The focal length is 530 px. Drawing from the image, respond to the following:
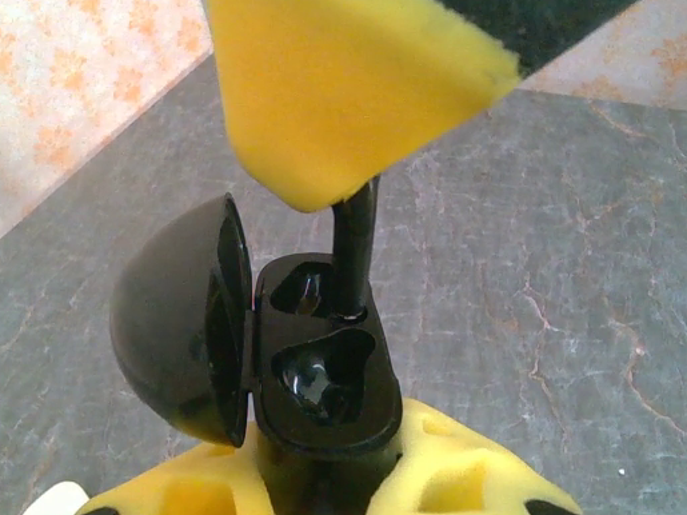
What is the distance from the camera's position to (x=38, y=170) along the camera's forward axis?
1.973 feet

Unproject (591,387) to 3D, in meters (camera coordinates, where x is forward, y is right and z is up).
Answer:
(0.389, 0.179, -0.094)

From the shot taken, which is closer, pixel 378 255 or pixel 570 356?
pixel 570 356

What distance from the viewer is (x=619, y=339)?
0.41 m

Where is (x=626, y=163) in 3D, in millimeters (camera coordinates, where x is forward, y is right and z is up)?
(543, 286, 96)

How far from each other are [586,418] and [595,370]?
0.04 metres

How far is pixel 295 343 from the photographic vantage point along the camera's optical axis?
76mm

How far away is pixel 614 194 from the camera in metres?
0.52

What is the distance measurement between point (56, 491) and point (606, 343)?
41.6cm

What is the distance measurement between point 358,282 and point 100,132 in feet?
2.27

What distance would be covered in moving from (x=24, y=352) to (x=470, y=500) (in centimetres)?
49.6

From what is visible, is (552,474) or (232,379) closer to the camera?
(232,379)

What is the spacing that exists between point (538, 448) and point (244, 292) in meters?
0.34

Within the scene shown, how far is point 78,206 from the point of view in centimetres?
58.6

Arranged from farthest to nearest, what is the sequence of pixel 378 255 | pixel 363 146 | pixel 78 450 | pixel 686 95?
1. pixel 686 95
2. pixel 378 255
3. pixel 78 450
4. pixel 363 146

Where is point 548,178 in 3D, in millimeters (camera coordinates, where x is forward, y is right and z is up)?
(540, 207, 81)

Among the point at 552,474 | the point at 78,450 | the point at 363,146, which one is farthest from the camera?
the point at 78,450

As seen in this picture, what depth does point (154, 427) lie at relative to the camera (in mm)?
398

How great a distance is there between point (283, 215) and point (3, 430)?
31.0 cm

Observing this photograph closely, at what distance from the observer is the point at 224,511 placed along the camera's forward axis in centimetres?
6.7

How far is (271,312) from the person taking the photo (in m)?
0.08

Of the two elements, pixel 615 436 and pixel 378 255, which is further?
pixel 378 255

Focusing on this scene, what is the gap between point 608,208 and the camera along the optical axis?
505 mm
